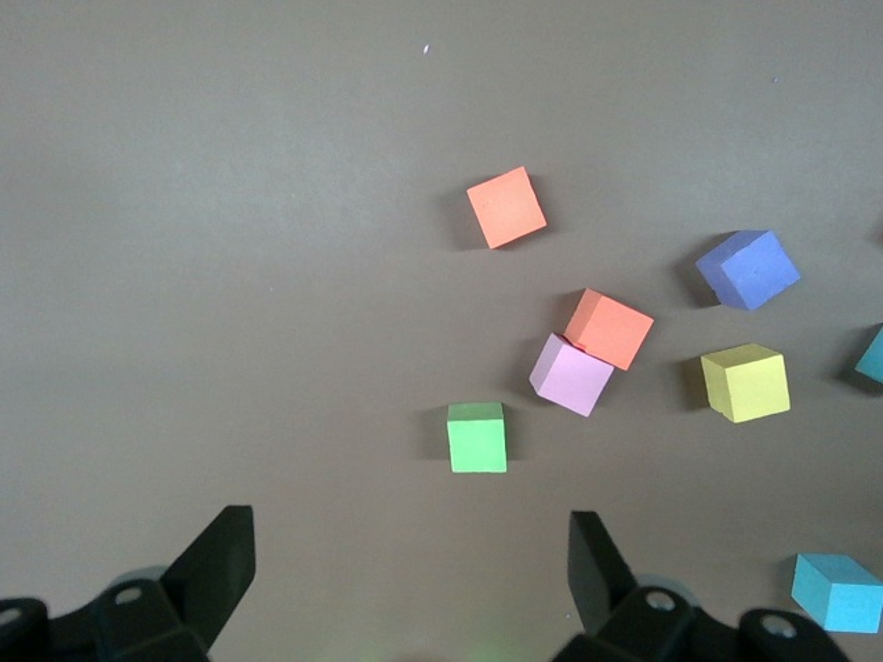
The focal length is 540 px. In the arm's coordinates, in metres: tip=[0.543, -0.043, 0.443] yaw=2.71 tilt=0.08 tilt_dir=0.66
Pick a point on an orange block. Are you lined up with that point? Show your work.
Orange block: at (504, 200)
Where the gripper would land: (451, 328)
Error right in the image ~ 0.056 m
Error up in the image ~ 0.135 m
Image right, in the arm's axes = (cos(yaw), sin(yaw)) = (cos(2.71), sin(2.71)) = (-0.908, 0.418)
Image up, in the arm's axes = (-sin(yaw), cos(yaw)) = (-0.418, -0.908)
Move = error right * image right + error up * image up = 0.056 * (-0.908, 0.418) + 0.135 * (-0.418, -0.908) = (-0.107, -0.099) m
New position = tip + move = (0.543, -0.043) + (-0.107, -0.099) = (0.436, -0.142) m
Length of the move = sqrt((-0.107)**2 + (-0.099)**2) = 0.146 m
Lined up (within 0.02 m)? 0.146 >= 0.02, so no
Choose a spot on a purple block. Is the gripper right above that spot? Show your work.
Purple block: at (569, 378)
Where the gripper would land: (451, 328)
Error right in the image ~ 0.122 m
Error up in the image ~ -0.045 m
Image right, in the arm's axes = (cos(yaw), sin(yaw)) = (cos(2.71), sin(2.71)) = (-0.908, 0.418)
Image up, in the arm's axes = (-sin(yaw), cos(yaw)) = (-0.418, -0.908)
Move = error right * image right + error up * image up = 0.122 * (-0.908, 0.418) + (-0.045) * (-0.418, -0.908) = (-0.092, 0.092) m
New position = tip + move = (0.543, -0.043) + (-0.092, 0.092) = (0.451, 0.049) m
Length of the move = sqrt((-0.092)**2 + 0.092**2) = 0.130 m
Lined up (within 0.02 m)? 0.130 >= 0.02, so no
